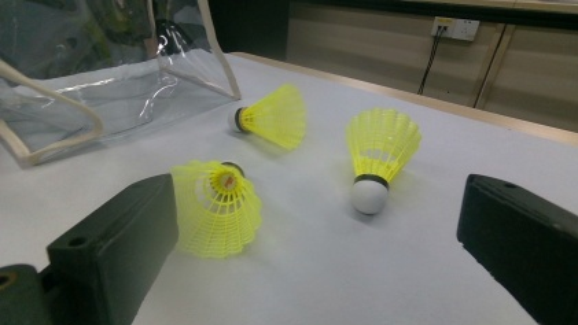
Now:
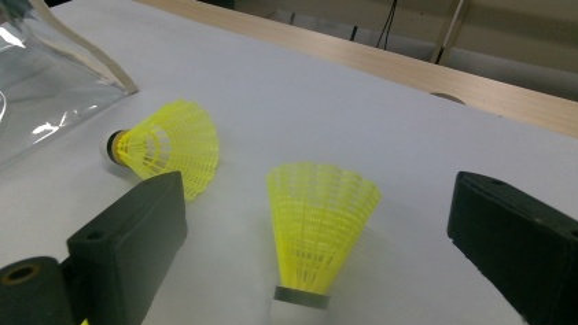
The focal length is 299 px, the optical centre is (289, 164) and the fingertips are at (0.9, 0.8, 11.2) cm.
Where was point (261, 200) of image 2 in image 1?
[336, 153]
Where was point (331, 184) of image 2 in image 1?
[391, 119]
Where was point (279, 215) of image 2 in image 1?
[357, 141]
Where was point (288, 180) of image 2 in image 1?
[364, 119]
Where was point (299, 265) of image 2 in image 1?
[372, 163]
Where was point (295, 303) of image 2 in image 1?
[370, 180]
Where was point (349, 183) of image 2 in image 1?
[403, 120]
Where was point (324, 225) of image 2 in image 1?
[387, 142]
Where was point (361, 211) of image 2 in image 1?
[409, 140]
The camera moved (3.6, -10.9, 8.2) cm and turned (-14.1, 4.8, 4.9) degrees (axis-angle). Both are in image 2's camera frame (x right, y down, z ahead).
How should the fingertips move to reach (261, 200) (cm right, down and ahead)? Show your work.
Match in image 1: (336, 153)
Lens distortion: small
Corrected for the turn = (336, 153) rotated by (14.1, -4.8, -4.9) degrees = (308, 75)
Shift in y = 75 - 200 = -125 px
Pixels from centre = 75 - 164 = -89 px
Depth = (focal length × move down - pixels from centre × move ahead) / shift = (299 × (-10.9) - (-89) × 8.2) / (-125) = (-3259.1 - (-729.8)) / (-125) = -2529.3 / (-125) = 20.2 cm
Right of the camera = (x - centre x) × depth / focal length = (261 - 289) × 20.2 / 299 = -1.9 cm
Down from the camera = (y - centre y) × depth / focal length = (200 - 164) × 20.2 / 299 = 2.4 cm
From the fingertips = (right, down, depth) - fingertips = (-1.9, 2.4, 20.2) - (0.9, 0.8, 11.2) = (-2.8, 1.6, 9.0) cm
If I closed now, would that point be between the fingertips? no
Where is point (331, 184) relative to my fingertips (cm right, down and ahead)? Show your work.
Match in image 1: (391, 119)
Lens distortion: small
Corrected for the turn = (391, 119) rotated by (14.1, -4.8, -4.9) degrees = (362, 33)
Shift in y = 33 - 184 = -151 px
Pixels from centre = 33 - 164 = -131 px
Depth = (focal length × move down - pixels from centre × move ahead) / shift = (299 × (-10.9) - (-131) × 8.2) / (-151) = (-3259.1 - (-1074.2)) / (-151) = -2184.9 / (-151) = 14.5 cm
Right of the camera = (x - centre x) × depth / focal length = (331 - 289) × 14.5 / 299 = 2.0 cm
Down from the camera = (y - centre y) × depth / focal length = (184 - 164) × 14.5 / 299 = 1.0 cm
From the fingertips = (right, down, depth) - fingertips = (2.0, 1.0, 14.5) - (0.9, 0.8, 11.2) = (1.1, 0.2, 3.3) cm
If I closed now, would that point be between the fingertips? no
